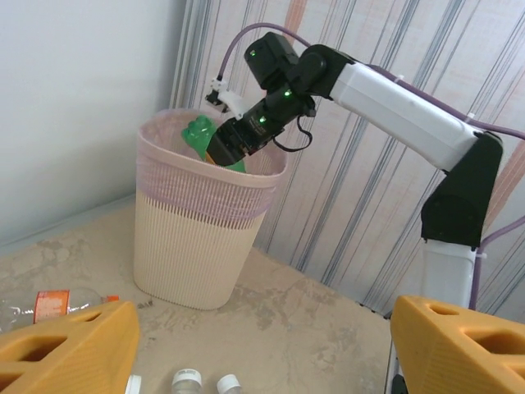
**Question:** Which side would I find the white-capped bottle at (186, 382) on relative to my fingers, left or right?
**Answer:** left

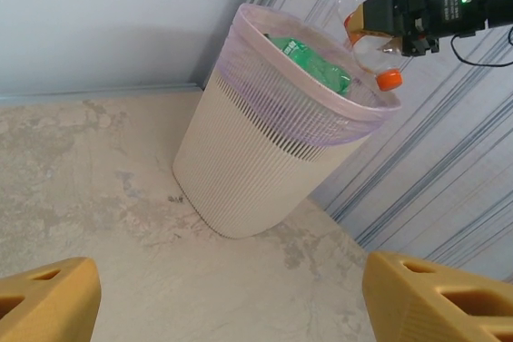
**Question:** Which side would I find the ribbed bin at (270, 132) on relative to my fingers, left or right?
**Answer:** right

